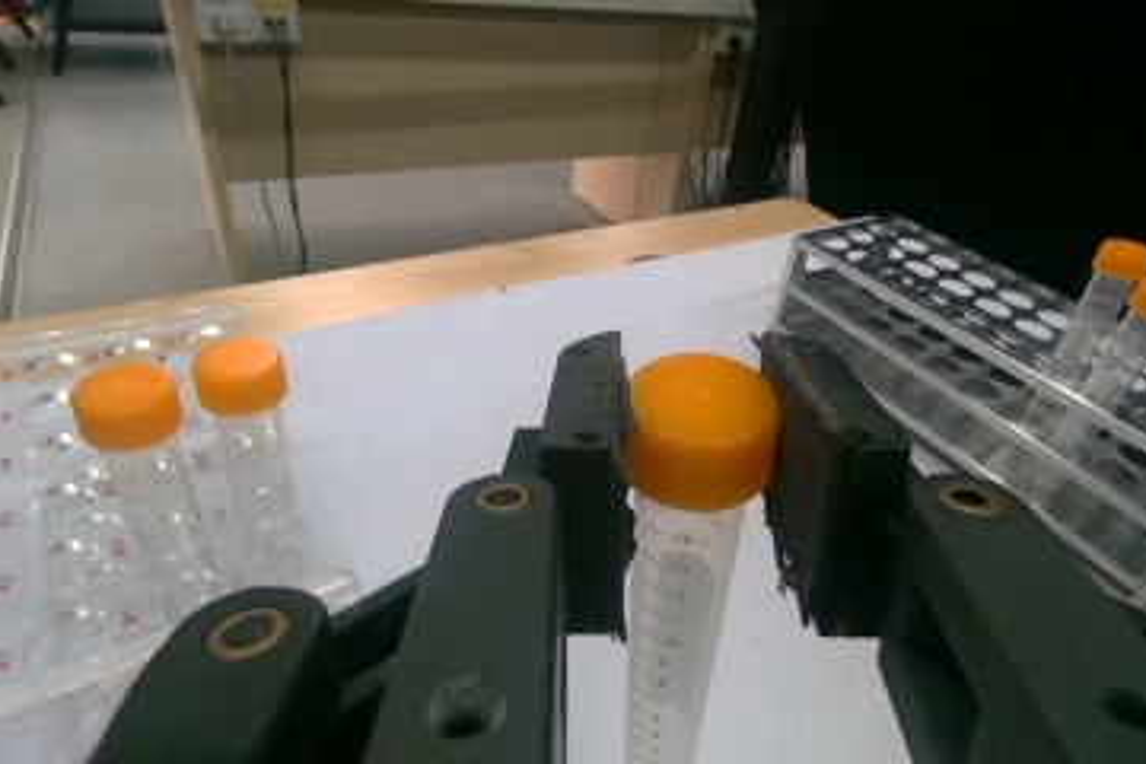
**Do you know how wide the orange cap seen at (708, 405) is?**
1.9 centimeters

